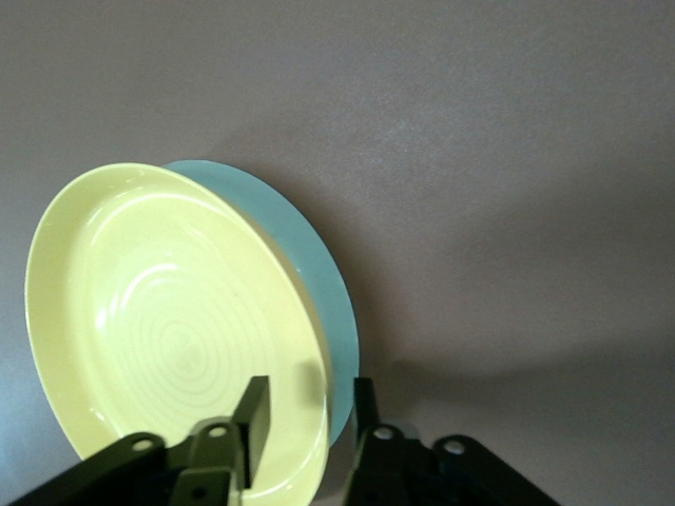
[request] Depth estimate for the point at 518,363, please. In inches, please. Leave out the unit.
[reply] 6.4
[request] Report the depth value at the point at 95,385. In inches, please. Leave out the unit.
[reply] 9.9
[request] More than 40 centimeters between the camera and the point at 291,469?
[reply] no
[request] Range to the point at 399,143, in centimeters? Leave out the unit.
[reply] 16.7
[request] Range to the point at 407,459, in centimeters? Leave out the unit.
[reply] 10.9
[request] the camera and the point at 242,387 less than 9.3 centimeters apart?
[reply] no
